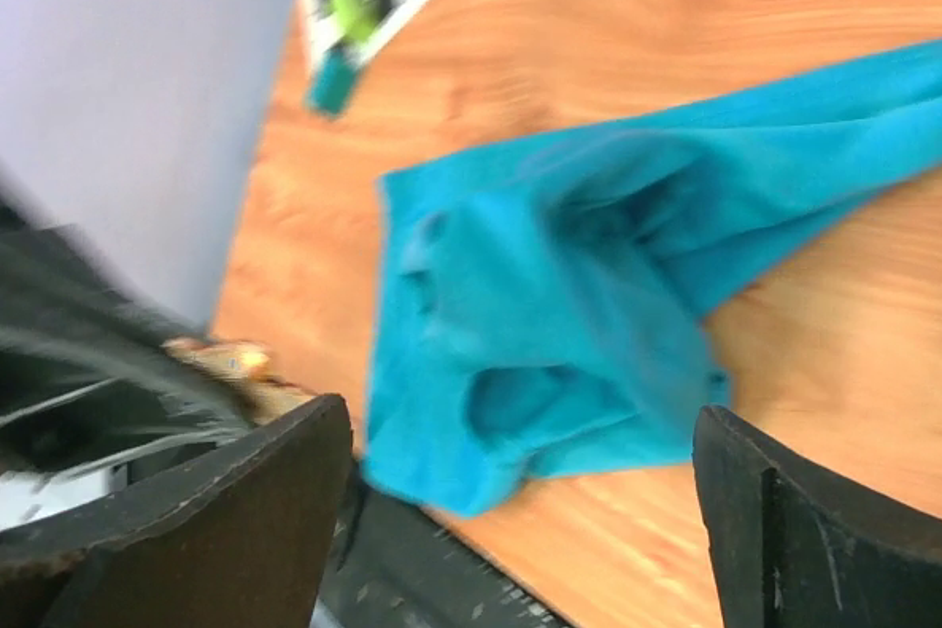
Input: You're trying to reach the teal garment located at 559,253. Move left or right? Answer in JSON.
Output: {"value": "right"}
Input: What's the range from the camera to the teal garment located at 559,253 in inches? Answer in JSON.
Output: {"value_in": 10.9}
